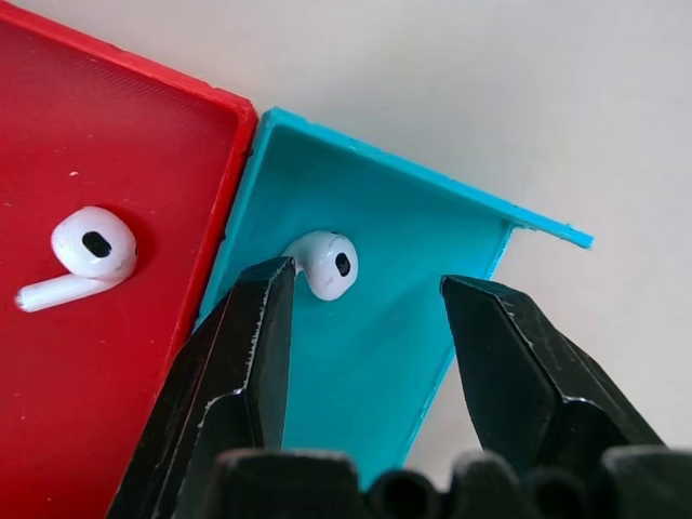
**Can you tell how far the spot at (109, 144) is from the camera?**
4 inches

**which one is more distant the spot at (468, 41) or the spot at (619, 409)**
the spot at (468, 41)

**quick check: the spot at (159, 130) or the spot at (374, 350) closer to cam?**
the spot at (159, 130)

**How far away does the spot at (480, 327) sit from the point where this was shot?**
3 inches

